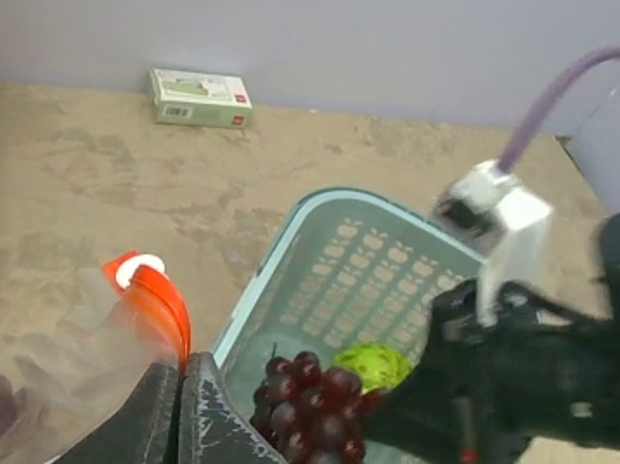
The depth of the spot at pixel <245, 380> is 570 mm.
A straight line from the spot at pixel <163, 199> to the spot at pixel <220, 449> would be 607 mm long.
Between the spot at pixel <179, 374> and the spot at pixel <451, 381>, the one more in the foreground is the spot at pixel <179, 374>.
